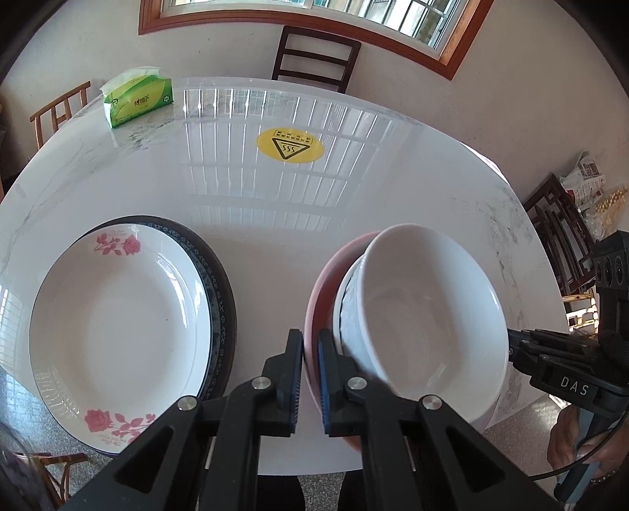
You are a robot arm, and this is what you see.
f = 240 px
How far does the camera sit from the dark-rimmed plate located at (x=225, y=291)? roughly 166 mm
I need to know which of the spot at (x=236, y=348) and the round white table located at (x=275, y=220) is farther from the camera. the round white table located at (x=275, y=220)
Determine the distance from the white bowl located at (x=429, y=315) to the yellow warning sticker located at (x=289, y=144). roughly 288 mm
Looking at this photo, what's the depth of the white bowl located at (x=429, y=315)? roughly 154 mm
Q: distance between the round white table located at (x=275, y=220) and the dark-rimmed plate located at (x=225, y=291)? roughly 100 mm
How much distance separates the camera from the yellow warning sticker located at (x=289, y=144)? roughly 312 mm
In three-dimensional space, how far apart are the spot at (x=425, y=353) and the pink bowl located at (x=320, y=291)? roughly 89 mm
